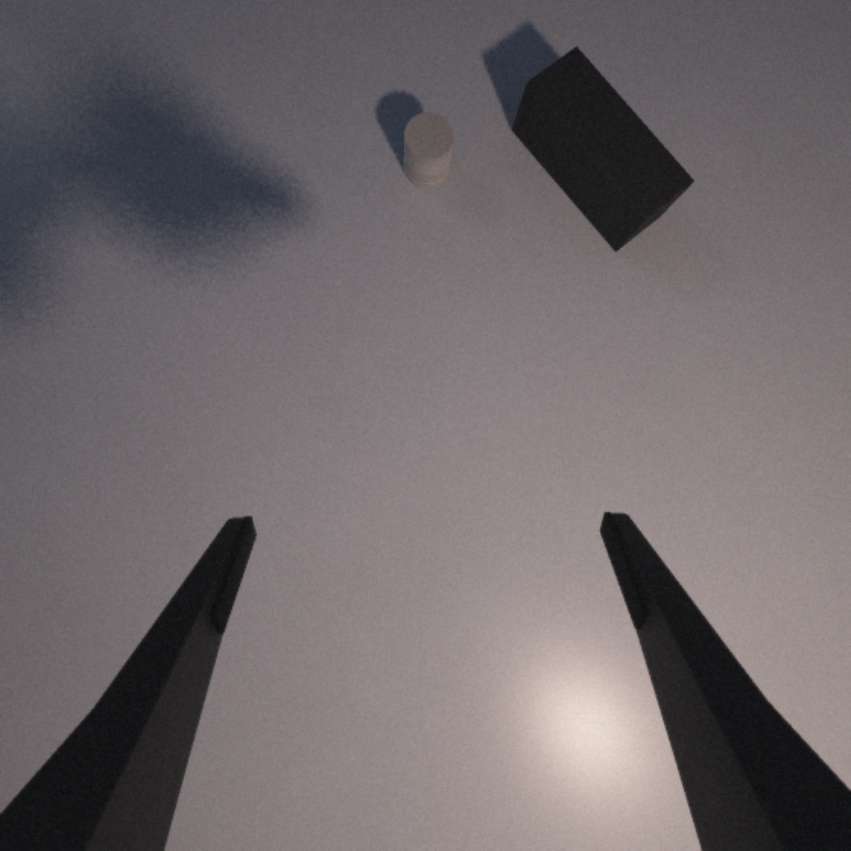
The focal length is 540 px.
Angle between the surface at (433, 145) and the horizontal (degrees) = 0°
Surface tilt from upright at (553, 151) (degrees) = 0°
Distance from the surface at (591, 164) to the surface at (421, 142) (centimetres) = 9 centimeters
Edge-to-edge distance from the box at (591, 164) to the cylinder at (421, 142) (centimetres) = 4 centimeters
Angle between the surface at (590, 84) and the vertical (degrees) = 90°
